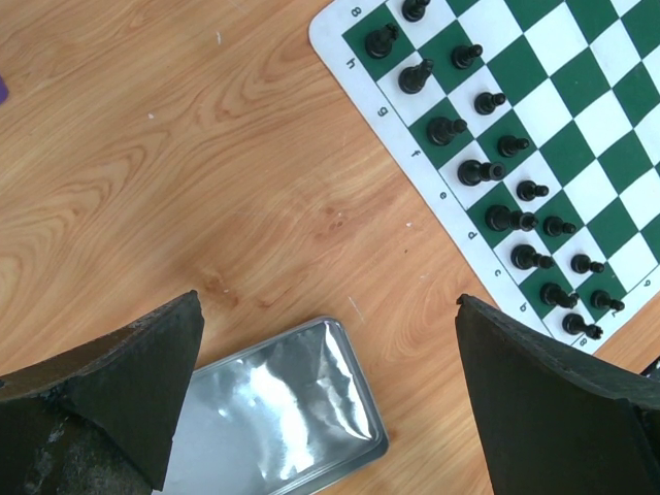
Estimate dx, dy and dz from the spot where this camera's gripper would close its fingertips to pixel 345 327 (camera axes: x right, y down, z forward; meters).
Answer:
(0.012, 0.038, 0.170)

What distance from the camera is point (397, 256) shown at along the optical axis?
32.0 centimetres

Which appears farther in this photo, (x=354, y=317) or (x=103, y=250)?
(x=354, y=317)

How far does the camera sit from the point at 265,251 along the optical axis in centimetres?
30.1

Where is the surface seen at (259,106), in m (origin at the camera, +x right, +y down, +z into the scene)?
(-0.045, -0.091, 0.288)

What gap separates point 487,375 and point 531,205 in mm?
252

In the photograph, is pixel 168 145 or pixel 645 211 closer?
pixel 168 145

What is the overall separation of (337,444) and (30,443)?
293 mm

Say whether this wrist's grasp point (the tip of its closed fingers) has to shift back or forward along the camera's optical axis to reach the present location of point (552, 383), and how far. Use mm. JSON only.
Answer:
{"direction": "back", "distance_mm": 63}

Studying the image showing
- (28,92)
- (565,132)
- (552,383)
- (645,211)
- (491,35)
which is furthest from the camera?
(645,211)

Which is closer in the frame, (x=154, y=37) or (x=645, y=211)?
(x=154, y=37)

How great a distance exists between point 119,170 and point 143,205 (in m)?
0.026

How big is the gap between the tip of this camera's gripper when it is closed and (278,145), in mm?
171

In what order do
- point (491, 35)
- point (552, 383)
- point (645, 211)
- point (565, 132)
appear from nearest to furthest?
1. point (552, 383)
2. point (491, 35)
3. point (565, 132)
4. point (645, 211)

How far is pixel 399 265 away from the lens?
32.2cm

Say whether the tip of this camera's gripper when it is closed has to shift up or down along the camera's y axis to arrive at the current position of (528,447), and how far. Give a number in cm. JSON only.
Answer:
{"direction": "down", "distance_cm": 2.5}

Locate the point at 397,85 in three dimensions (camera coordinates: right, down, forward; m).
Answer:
(0.046, -0.110, 0.304)

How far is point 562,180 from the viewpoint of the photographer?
0.339 m

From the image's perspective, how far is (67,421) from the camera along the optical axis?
7.2cm

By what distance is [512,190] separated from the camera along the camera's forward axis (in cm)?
33.1

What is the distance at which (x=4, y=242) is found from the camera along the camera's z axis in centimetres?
26.8

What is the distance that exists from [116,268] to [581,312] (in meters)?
0.350

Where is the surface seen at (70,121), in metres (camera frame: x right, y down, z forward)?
(-0.155, -0.076, 0.267)

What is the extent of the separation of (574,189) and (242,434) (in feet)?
1.010

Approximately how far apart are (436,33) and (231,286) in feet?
0.727

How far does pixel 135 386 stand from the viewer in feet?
0.319

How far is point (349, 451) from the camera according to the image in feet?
1.083
